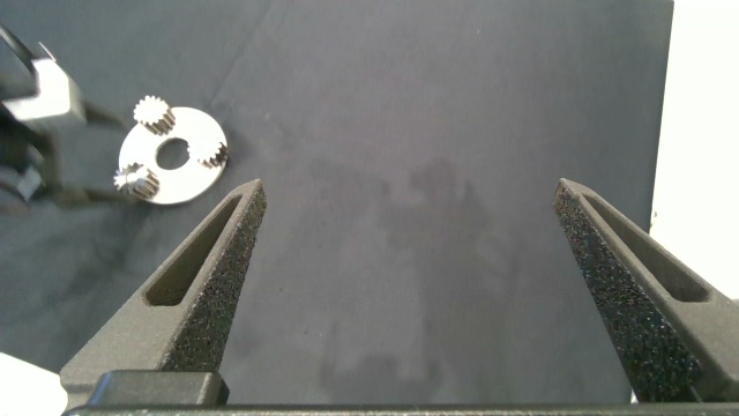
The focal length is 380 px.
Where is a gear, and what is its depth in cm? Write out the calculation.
Location: (152, 111)
Opposite edges: (147, 127), (164, 101)
Size in the image = √((164 − 147)² + (127 − 101)²) = 31 px
Real size ≈ 4.0 cm
Distance from the camera = focal length × real size ÷ size in the image = 380 × 4.0 ÷ 31 = 49.0 cm
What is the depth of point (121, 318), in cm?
7.4
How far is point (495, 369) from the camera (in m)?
0.42
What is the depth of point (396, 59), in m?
0.56
